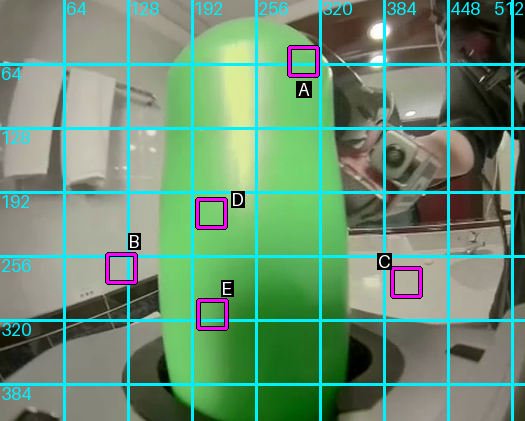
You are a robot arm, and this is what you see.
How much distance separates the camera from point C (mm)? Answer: The depth is 565 mm.
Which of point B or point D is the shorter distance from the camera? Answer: Going with point D.
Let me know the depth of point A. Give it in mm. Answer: The camera is 57 mm from point A.
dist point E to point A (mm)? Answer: It's about 94 mm.
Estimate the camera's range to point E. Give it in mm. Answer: About 49 mm.
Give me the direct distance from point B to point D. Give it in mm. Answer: Somewhere around 734 mm.
